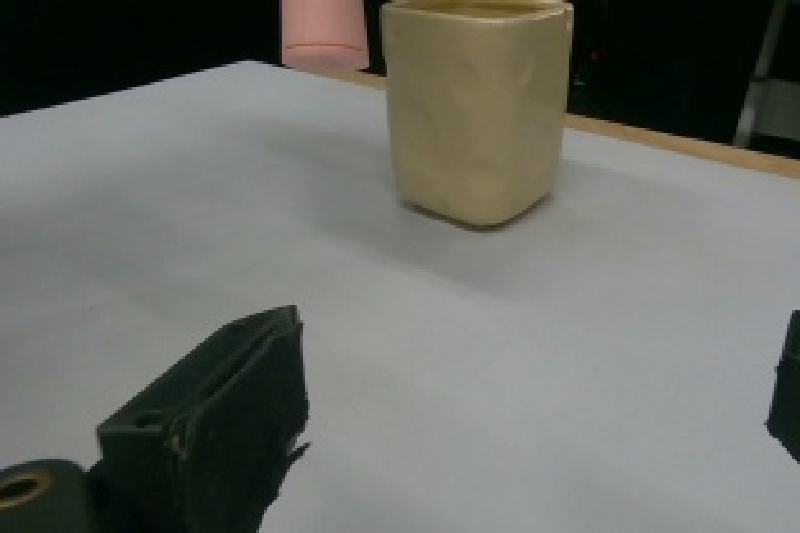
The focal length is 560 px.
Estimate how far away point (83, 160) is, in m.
0.40
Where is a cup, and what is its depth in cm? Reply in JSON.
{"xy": [475, 55], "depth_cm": 25.9}
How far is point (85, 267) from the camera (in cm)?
28.6
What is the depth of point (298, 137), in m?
0.44
